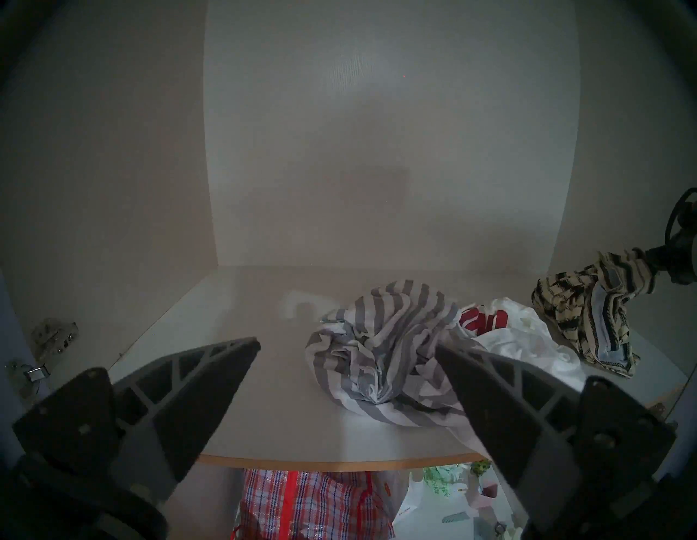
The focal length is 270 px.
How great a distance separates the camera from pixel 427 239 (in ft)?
2.293

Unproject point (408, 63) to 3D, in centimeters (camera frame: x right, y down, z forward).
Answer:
(14.1, -46.5, 54.2)

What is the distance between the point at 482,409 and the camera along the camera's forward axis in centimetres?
7.6

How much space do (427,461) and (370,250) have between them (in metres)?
0.521

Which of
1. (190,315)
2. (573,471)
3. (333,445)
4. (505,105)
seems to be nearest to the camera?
(573,471)

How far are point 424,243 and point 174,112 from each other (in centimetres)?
63.7

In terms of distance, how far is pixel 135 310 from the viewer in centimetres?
37.7

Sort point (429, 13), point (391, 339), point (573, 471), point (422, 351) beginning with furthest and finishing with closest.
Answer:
1. point (429, 13)
2. point (391, 339)
3. point (422, 351)
4. point (573, 471)

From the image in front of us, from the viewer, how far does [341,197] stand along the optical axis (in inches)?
25.53

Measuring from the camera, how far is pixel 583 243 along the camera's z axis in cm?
61.8

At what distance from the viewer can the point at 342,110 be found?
0.576 m

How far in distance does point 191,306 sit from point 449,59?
774mm

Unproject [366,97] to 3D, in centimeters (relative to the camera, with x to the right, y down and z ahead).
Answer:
(4.4, -38.7, 56.8)

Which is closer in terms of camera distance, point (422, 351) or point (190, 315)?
point (422, 351)

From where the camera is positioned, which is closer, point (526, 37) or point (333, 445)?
point (333, 445)

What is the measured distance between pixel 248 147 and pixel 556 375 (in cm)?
70.5

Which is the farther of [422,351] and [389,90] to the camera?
[389,90]

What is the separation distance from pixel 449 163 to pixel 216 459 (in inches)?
27.90

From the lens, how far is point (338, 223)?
67.2cm

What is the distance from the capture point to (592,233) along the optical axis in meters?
0.587

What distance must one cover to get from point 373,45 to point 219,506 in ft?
4.071

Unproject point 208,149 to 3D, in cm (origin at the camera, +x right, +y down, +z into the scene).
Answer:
(-32.7, -28.2, 59.0)

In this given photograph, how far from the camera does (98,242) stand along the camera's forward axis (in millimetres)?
294
